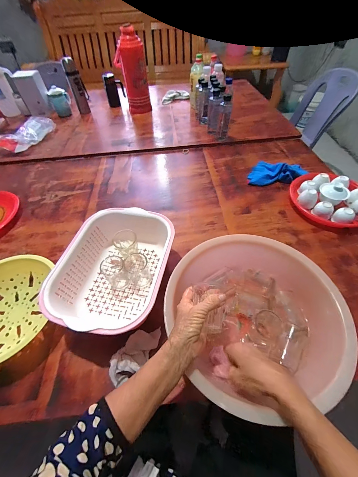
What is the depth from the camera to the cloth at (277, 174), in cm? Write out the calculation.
Edge pixels: (248, 174), (306, 173)
Physical span across the view: about 21.3 cm
Apparent span = sqrt((306 - 248)^2 + (174 - 173)^2) = 58 px
Focal length: about 210 px
Depth = focal length * physical span / apparent span = 210 * 21.3 / 58 = 77.1 cm
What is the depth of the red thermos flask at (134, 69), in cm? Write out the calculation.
Edge pixels: (124, 24), (136, 114)
Physical span across the view: about 47.1 cm
Apparent span = sqrt((136 - 124)^2 + (114 - 24)^2) = 91 px
Depth = focal length * physical span / apparent span = 210 * 47.1 / 91 = 108.7 cm
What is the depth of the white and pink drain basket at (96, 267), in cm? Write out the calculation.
Edge pixels: (124, 207), (86, 332)
Physical span across the view: about 32.0 cm
Apparent span = sqrt((124 - 86)^2 + (332 - 207)^2) = 131 px
Depth = focal length * physical span / apparent span = 210 * 32.0 / 131 = 51.3 cm
